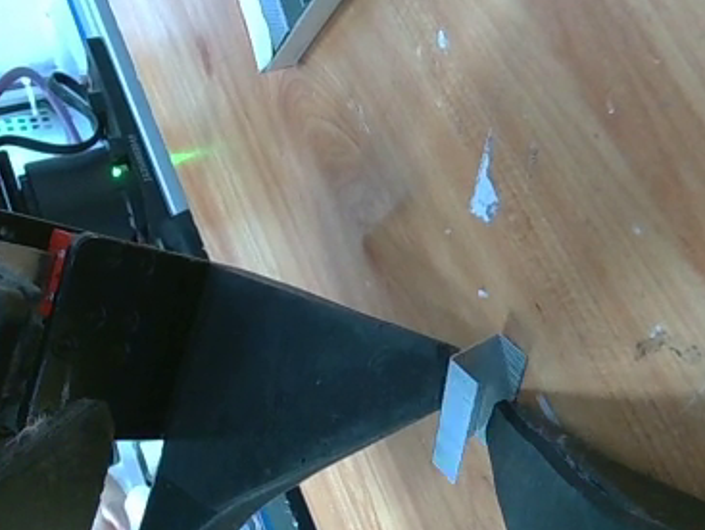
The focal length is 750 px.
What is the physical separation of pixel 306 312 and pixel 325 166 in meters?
0.05

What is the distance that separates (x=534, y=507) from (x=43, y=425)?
0.08 meters

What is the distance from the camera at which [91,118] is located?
0.50 meters

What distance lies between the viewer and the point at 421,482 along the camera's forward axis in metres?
0.20

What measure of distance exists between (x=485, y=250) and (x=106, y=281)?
0.09 m

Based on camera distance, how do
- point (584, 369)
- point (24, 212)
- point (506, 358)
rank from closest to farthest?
point (584, 369) < point (506, 358) < point (24, 212)

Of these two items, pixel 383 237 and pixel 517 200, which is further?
pixel 383 237

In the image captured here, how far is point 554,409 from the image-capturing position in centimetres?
13.4

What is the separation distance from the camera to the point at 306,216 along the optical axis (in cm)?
22.6

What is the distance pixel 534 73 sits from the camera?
0.383 feet

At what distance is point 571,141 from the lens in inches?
4.44

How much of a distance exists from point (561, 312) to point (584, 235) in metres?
0.02

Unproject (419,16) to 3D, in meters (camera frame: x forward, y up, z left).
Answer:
(0.141, 0.046, -0.012)

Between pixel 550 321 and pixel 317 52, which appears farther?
pixel 317 52

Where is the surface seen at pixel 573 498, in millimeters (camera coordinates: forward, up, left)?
(103, -33, -31)

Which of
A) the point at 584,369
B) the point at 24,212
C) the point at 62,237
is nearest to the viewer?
the point at 584,369

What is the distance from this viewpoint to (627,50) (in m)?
0.10

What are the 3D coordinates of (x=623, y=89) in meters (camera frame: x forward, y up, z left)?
(0.101, 0.023, -0.036)

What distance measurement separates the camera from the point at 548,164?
4.69 inches

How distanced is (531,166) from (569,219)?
0.01 metres

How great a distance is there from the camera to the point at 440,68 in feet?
0.46

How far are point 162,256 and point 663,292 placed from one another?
4.74 inches

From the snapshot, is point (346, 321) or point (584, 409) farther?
point (346, 321)
